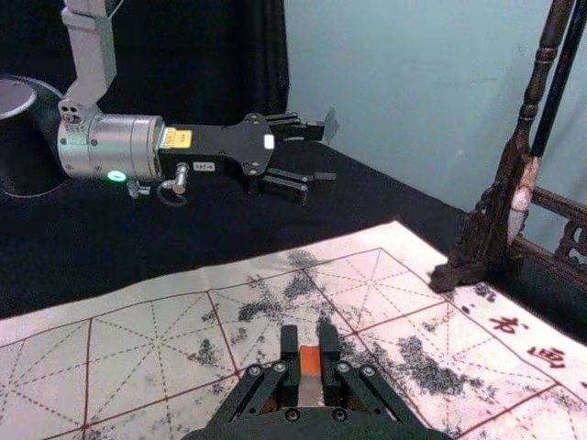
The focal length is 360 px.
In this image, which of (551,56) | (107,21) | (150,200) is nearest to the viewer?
(107,21)

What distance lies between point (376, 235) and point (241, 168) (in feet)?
0.683

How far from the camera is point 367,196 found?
1.761ft

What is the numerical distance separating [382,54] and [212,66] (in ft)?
1.382

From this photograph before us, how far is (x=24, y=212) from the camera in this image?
493 mm

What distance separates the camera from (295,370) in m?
0.138

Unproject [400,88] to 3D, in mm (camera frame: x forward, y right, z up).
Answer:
(556, 169, 204)

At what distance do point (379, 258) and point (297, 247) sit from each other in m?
0.091

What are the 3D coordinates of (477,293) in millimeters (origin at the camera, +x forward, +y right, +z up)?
(333, 172, -68)

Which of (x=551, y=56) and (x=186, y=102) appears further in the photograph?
(x=186, y=102)

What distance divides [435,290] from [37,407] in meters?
0.325

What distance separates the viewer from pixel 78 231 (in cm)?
44.5

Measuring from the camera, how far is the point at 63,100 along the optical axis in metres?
0.266

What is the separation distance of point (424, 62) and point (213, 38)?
502 millimetres

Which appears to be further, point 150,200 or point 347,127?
point 347,127

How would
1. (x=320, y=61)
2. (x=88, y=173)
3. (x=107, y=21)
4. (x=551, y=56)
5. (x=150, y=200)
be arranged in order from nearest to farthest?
(x=107, y=21)
(x=551, y=56)
(x=88, y=173)
(x=150, y=200)
(x=320, y=61)

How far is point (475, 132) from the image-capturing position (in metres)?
0.453

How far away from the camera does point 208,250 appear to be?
1.330 ft

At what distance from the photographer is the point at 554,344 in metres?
0.277

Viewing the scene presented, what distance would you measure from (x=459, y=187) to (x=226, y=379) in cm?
39.4

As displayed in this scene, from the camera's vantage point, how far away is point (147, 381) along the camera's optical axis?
0.252 m

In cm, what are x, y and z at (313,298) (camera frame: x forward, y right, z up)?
(33.1, 2.0, -7.2)
